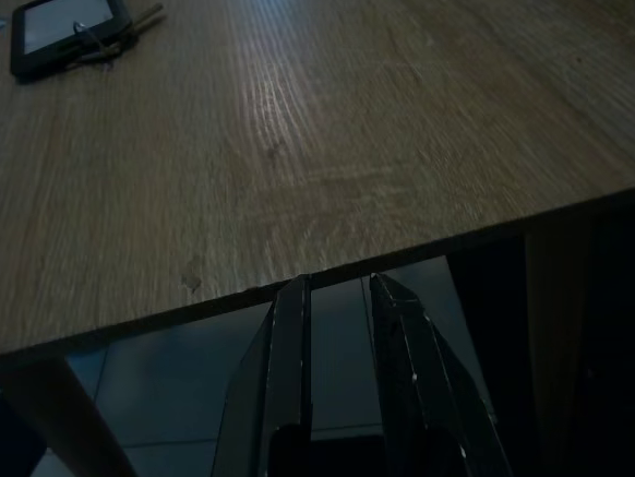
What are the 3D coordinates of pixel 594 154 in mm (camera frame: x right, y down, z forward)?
(114, -35, 182)

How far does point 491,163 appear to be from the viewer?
18.6 cm

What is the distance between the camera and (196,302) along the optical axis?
0.166 metres

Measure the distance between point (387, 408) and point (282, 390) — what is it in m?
0.026

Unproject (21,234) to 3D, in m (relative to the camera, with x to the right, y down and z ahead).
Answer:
(-0.141, -0.002, 0.205)

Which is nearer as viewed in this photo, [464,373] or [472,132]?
[464,373]

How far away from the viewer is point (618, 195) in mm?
171

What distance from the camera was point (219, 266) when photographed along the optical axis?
0.571 ft

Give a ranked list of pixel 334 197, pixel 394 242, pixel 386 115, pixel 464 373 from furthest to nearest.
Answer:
1. pixel 386 115
2. pixel 334 197
3. pixel 394 242
4. pixel 464 373

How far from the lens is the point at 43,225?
20.6cm

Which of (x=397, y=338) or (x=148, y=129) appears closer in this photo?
(x=397, y=338)

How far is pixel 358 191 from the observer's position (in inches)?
7.36

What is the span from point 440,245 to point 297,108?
11.1 centimetres

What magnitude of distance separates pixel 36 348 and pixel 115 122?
13.6cm

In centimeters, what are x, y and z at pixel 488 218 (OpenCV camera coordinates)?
(6.5, -0.7, 16.8)

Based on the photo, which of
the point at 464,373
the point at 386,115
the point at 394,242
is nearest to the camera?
the point at 464,373

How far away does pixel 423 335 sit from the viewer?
0.081 meters

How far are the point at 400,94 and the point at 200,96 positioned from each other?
0.371 feet

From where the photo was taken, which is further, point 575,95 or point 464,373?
point 575,95

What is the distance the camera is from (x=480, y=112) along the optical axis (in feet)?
0.682

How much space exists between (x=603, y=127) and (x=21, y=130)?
0.310 meters

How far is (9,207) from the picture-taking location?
0.218m

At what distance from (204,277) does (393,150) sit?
0.100 m
